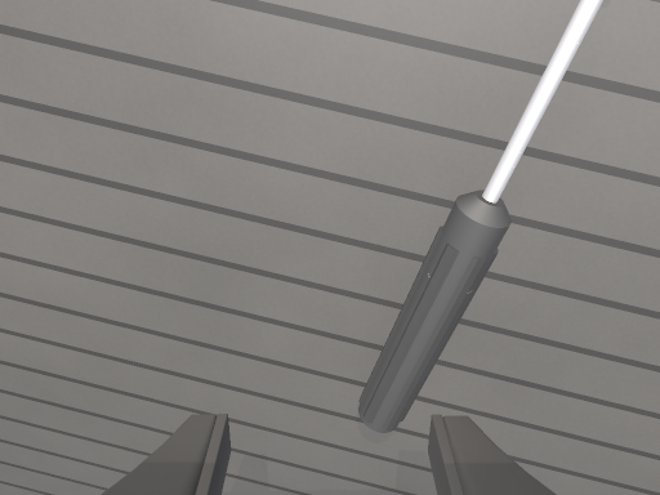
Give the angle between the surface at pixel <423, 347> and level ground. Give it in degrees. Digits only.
7

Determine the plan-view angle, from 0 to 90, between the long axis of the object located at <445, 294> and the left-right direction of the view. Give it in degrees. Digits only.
75

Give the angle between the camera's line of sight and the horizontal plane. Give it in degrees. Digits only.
55

